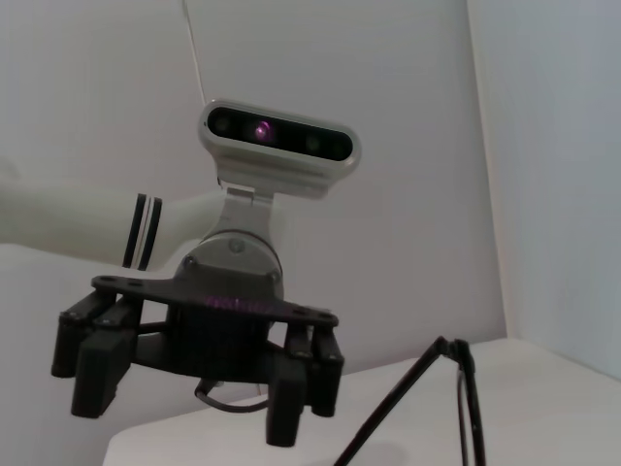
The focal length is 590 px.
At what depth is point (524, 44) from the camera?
761 mm

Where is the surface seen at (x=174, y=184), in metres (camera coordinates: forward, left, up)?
(0.741, 0.180, 0.062)

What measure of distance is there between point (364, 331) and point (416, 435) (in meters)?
0.227

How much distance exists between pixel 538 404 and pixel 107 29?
65.2 cm

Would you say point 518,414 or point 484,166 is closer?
point 518,414

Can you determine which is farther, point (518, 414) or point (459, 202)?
point (459, 202)

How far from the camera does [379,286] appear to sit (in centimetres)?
83.4

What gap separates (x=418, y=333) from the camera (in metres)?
0.859

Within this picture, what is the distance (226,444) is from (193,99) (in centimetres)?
41.6

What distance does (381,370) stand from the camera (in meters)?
0.814

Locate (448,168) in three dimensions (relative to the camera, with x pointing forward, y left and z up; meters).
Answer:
(0.855, -0.191, 0.096)

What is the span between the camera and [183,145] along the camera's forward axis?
2.435 feet

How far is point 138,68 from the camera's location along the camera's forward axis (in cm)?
71.6

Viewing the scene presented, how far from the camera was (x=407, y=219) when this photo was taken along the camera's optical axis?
842 millimetres

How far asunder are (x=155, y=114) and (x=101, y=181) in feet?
0.346

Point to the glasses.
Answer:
(464, 388)

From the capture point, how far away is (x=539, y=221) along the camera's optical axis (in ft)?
2.622
